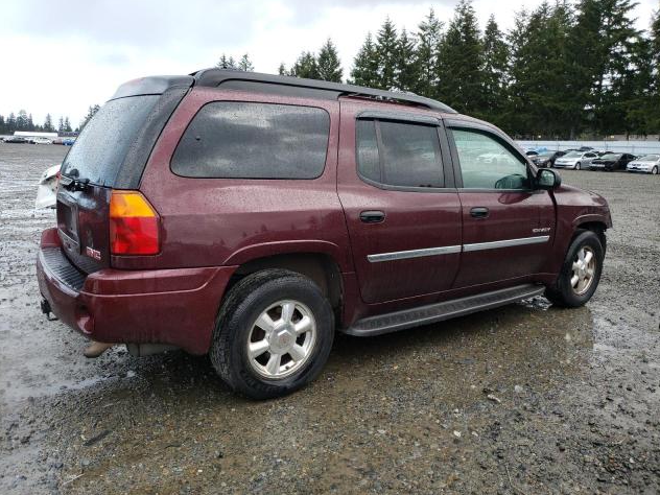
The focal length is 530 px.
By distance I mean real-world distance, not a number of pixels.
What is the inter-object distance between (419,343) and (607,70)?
64071 millimetres

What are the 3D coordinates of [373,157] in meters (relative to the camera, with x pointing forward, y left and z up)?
(3.56, -0.29, 0.60)

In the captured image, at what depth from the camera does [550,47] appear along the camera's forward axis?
61.8 meters

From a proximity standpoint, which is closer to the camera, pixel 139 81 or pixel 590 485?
pixel 590 485

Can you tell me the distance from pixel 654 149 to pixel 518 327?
152 ft

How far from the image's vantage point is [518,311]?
5.08 metres

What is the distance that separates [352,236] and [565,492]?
1757 mm

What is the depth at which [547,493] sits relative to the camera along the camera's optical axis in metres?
2.40

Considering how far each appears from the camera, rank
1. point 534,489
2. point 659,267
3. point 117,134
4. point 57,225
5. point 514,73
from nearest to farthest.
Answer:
1. point 534,489
2. point 117,134
3. point 57,225
4. point 659,267
5. point 514,73

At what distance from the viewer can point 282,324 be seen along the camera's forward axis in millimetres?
3112

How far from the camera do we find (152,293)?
2713mm

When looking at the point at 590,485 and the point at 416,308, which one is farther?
the point at 416,308

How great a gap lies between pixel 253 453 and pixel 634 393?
8.03ft

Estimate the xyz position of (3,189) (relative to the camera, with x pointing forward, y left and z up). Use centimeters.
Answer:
(1499, 919, 163)

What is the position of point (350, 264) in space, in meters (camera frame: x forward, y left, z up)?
(3.37, -0.13, -0.11)

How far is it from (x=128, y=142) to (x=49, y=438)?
1.61m

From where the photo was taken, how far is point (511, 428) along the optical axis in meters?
2.94

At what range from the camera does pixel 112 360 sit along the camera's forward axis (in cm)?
379

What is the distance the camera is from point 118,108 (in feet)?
10.8

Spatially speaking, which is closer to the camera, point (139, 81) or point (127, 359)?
point (139, 81)

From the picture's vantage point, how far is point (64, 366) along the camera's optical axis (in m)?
3.67

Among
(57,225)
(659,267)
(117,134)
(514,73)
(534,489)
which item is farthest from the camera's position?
(514,73)

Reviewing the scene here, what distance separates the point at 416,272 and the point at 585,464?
1.56 metres
